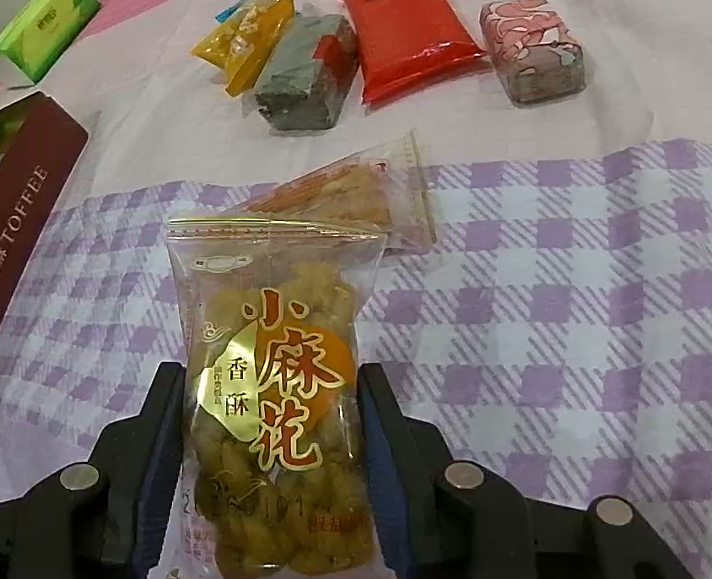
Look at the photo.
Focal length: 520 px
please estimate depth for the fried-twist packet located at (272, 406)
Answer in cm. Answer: 10.8cm
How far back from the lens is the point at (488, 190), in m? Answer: 0.187m
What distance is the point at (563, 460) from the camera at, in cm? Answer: 13.7cm
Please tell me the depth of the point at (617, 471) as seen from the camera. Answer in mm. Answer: 128mm
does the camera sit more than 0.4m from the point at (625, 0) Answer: no
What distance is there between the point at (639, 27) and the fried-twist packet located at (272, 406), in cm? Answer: 22.1cm
